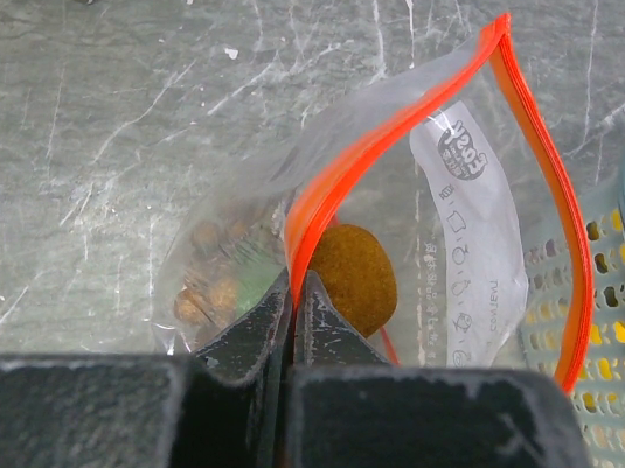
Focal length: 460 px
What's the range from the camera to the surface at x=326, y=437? The scene depth at the surface at x=326, y=437 is 31mm.
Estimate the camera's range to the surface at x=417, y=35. Along the camera's viewing axis, the surface at x=417, y=35 is 473mm out.
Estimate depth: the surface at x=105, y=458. In camera coordinates, the surface at x=105, y=458 has a depth of 31mm.
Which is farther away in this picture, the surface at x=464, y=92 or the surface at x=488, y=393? Looking at the surface at x=464, y=92 and the surface at x=488, y=393, the one further back is the surface at x=464, y=92.
